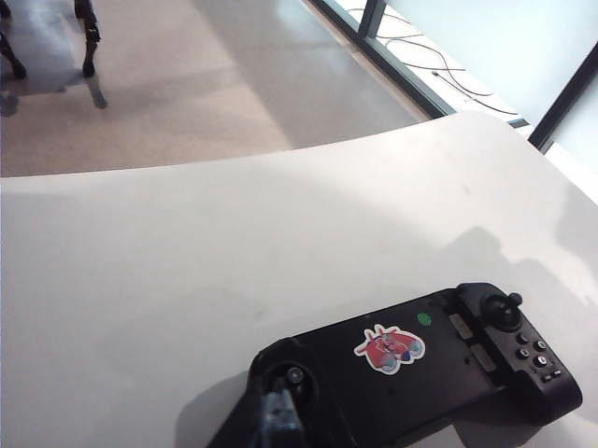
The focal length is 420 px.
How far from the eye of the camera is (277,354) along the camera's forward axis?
261mm

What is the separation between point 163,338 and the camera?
11.51 inches

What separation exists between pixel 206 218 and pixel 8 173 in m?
1.213

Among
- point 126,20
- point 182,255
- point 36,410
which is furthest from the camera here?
point 126,20

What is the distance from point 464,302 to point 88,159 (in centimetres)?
135.5

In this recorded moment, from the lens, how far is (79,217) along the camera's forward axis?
341mm

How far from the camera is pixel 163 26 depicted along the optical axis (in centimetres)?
201.8

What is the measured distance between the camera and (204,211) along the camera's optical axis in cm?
37.3

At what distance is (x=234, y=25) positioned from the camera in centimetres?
216.9

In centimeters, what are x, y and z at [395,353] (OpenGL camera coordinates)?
(6.0, -8.7, -28.9)

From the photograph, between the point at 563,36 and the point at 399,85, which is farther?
the point at 399,85

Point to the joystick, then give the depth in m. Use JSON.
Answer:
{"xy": [294, 376], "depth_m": 0.254}

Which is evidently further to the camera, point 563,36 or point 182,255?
point 563,36

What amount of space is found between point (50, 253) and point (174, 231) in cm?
8.9

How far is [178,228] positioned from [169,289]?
6.0cm

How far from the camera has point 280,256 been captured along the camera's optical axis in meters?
0.359

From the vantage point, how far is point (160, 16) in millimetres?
2076

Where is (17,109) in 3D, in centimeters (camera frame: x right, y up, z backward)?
(-99.0, 39.5, -145.3)
